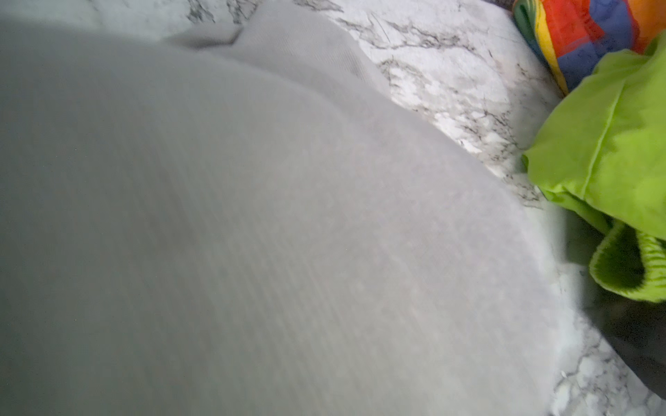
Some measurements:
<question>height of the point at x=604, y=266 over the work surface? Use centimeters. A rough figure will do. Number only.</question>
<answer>2</answer>
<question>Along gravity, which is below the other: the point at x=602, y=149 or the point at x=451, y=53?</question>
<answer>point at x=451, y=53</answer>
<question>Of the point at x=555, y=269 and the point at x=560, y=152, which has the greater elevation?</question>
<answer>point at x=560, y=152</answer>
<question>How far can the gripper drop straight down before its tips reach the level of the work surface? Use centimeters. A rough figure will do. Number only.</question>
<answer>4</answer>
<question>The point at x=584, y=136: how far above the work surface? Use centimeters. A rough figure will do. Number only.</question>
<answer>4</answer>
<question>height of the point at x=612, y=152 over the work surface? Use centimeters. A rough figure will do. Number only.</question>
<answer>5</answer>
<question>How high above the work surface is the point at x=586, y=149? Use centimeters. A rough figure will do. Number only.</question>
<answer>4</answer>
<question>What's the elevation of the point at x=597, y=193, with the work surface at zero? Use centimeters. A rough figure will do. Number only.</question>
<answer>4</answer>
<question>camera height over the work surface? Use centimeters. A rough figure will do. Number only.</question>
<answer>13</answer>
